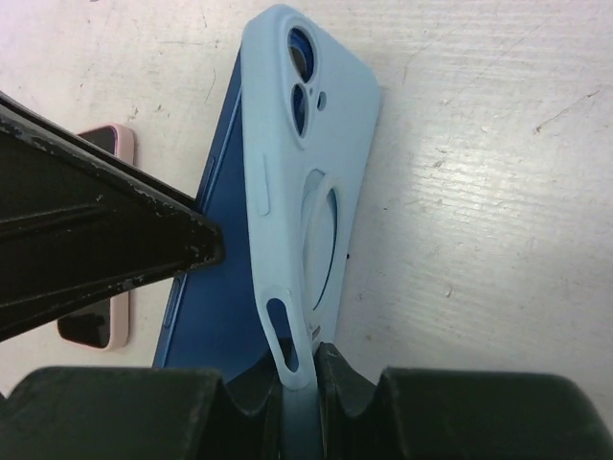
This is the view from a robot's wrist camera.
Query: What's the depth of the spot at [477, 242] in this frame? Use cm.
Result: The spot at [477, 242] sits about 13.7 cm away.
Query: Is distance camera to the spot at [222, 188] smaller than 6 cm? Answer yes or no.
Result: No
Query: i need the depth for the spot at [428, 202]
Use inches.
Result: The depth is 5.7 in.
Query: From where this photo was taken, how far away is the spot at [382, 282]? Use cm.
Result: Approximately 15.5 cm.
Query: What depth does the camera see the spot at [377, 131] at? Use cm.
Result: It's roughly 15.6 cm from the lens.
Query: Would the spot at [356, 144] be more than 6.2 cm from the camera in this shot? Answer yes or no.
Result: Yes
